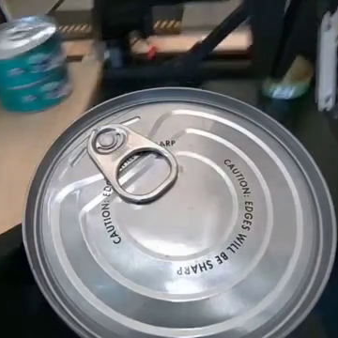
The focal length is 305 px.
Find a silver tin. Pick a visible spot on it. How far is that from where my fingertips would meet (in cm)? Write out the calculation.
Where the fingertips would meet: at (172, 225), depth ≈ 11.0 cm
Silver tin: at (179, 216), depth ≈ 8.7 cm
Ahead = object depth - fingertip depth = 8.7 - 11.0 = -2.3 cm
Right of the fingertips ≈ 0.0 cm
Down from the fingertips ≈ -0.6 cm
Distance = √(ahead² + right² + down²) = √((-2.3)² + 0.0² + (-0.6)²) = 2.4 cm
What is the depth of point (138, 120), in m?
0.102
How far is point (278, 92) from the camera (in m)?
0.521
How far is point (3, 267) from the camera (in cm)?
7.1
